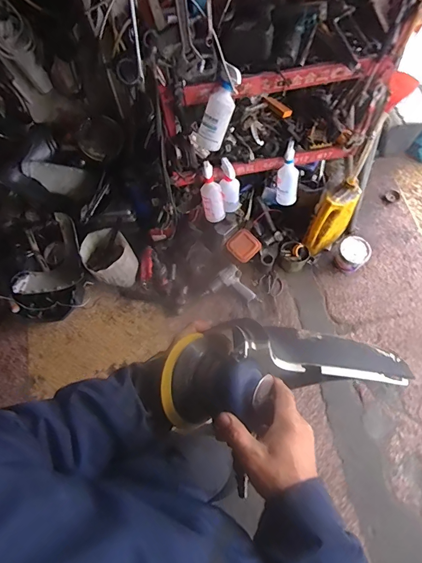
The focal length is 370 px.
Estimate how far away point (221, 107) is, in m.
0.966
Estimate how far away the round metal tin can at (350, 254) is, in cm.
153.3
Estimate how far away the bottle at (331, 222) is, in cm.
149.4
